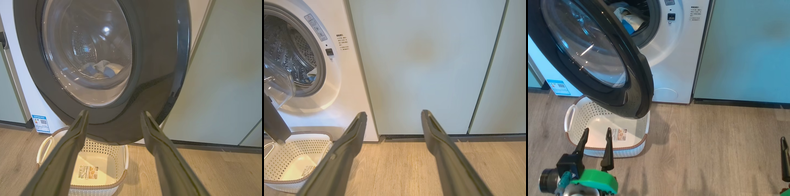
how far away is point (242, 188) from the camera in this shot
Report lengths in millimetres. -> roughly 627 mm
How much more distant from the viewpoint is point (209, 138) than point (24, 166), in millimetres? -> roughly 164 mm
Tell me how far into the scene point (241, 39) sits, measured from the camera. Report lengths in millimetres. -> roughly 419 mm
